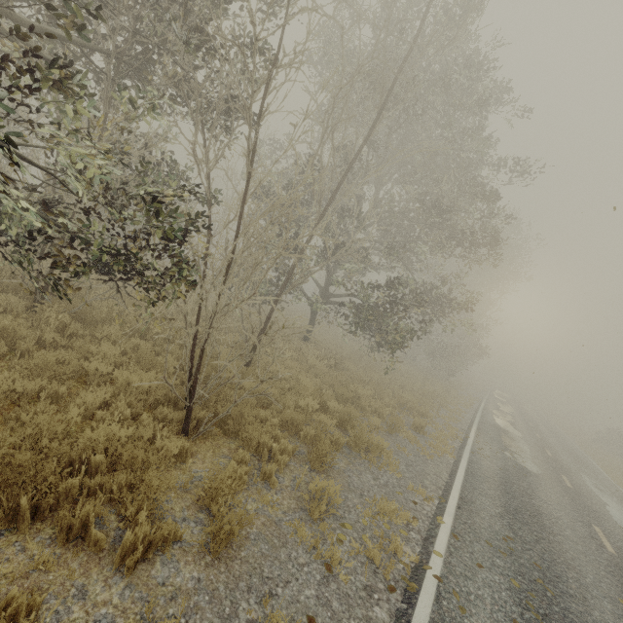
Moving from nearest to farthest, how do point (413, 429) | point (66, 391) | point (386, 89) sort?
1. point (66, 391)
2. point (413, 429)
3. point (386, 89)

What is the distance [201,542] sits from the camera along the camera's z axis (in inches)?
133

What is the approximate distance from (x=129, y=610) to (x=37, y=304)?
6577 mm

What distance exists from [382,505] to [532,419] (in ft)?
105

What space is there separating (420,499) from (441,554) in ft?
5.72

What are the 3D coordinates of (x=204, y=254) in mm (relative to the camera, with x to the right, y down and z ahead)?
(-2215, -1183, 6473)

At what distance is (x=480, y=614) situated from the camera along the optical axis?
13.8ft

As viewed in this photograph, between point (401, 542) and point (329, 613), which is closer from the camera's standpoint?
point (329, 613)

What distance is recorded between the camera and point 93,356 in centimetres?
647

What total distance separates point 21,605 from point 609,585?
31.5 feet

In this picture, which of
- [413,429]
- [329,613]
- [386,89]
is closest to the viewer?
[329,613]

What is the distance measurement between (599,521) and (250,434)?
11471 mm

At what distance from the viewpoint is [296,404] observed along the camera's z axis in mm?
8438

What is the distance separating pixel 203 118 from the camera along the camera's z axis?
6.54 meters

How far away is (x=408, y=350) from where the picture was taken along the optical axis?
30.9 metres

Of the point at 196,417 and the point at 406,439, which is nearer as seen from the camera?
the point at 196,417

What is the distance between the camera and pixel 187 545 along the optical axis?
11.8 ft

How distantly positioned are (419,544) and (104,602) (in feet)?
15.3

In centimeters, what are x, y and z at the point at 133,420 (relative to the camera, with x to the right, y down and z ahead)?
(-307, 187, 538)

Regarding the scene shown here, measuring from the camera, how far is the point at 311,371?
12.6 metres

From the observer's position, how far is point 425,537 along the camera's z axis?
18.1 feet

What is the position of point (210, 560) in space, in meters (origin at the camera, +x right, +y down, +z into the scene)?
(-1.14, 2.82, 3.54)
